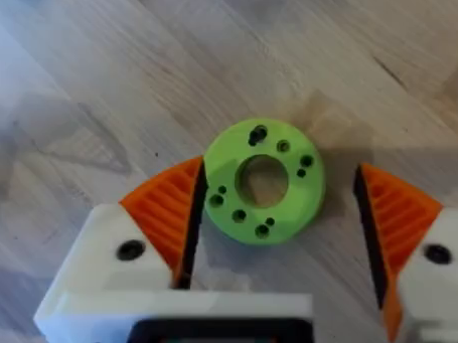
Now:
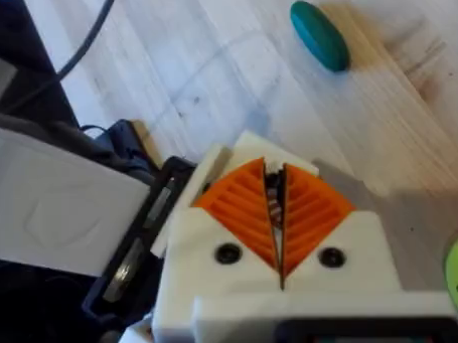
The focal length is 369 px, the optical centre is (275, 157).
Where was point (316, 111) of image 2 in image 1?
[14, 38]
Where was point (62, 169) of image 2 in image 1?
out of view
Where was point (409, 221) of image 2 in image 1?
[151, 146]
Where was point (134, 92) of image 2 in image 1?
out of view
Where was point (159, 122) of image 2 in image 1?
out of view
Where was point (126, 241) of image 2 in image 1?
out of view
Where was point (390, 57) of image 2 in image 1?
out of view
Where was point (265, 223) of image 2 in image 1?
on the gripper
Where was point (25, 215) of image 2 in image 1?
out of view
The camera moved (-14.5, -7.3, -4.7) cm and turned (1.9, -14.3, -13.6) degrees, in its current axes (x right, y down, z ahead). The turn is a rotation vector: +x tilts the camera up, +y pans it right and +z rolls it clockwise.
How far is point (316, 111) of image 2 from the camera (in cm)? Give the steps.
Same point in image 1: (14, 38)
Lens distortion: small
With the camera's turn undone = (14, 38) rotated by (-1.9, 14.3, 13.6) degrees = (163, 24)
Disparity in x = 163 − 316 = -153 px
Pixels from centre = 163 − 275 = -112 px
Depth = (focal length × move right − pixels from centre × move ahead) / disparity = (369 × (-14.5) − (-112) × (-4.7)) / (-153) = (-5350.5 − 526.4) / (-153) = -5876.9 / (-153) = 38.4 cm
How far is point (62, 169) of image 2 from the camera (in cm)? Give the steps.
Same point in image 1: out of view, so can't triangulate
Estimated depth ≈ 17.4 cm
